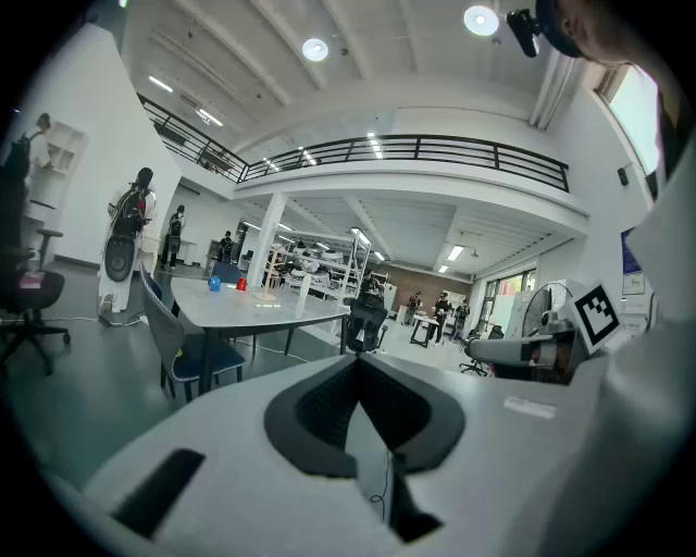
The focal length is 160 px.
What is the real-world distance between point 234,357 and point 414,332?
467.7 cm

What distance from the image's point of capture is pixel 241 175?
4.339 m

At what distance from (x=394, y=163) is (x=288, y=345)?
2.797 meters

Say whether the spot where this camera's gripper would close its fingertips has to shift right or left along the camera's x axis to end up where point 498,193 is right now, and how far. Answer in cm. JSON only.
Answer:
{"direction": "right", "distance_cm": 191.9}

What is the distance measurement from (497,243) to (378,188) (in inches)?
121.13

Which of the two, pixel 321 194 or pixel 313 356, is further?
pixel 321 194

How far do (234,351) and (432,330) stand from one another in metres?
5.186

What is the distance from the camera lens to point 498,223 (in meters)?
2.381

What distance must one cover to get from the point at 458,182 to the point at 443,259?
374.4 cm

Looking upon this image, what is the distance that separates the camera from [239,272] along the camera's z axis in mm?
1587

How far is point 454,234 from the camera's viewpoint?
3448mm

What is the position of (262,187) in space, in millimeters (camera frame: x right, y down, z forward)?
(-2252, -2148, 3492)

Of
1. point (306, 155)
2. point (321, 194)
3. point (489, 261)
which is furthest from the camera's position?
point (489, 261)

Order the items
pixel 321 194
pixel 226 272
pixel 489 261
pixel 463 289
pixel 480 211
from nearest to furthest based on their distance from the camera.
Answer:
pixel 226 272
pixel 480 211
pixel 321 194
pixel 489 261
pixel 463 289

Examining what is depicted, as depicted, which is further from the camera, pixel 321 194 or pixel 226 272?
pixel 321 194

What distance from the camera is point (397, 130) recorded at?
8.395 ft

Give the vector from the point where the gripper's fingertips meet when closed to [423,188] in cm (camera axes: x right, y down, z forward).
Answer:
(96.6, -124.6, 193.0)

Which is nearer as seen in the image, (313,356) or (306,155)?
(313,356)

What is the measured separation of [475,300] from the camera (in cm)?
532.9

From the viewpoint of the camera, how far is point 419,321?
4547mm

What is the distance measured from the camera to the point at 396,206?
3.195 m

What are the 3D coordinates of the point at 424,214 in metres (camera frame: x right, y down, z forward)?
(1.481, -1.240, 3.163)

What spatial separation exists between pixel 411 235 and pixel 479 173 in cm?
278.8

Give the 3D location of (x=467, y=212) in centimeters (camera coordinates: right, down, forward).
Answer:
(202.4, -110.0, 249.4)

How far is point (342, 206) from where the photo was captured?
3.882 metres

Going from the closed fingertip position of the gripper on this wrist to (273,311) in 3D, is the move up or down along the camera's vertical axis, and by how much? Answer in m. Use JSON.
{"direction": "down", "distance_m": 0.139}

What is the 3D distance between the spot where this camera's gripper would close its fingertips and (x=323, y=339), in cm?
254.9
